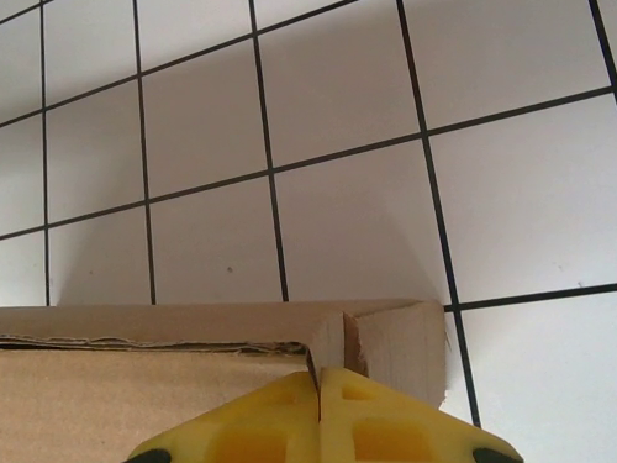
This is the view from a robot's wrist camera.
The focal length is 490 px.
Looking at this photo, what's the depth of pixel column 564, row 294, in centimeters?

about 24.8 cm

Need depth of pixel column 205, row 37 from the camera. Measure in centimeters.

about 34.9 cm

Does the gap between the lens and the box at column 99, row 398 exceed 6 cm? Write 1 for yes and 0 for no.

1

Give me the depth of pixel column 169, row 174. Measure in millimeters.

about 347 mm

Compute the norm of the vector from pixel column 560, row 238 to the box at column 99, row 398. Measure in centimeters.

about 22.5 cm

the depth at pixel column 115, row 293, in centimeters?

about 35.2 cm

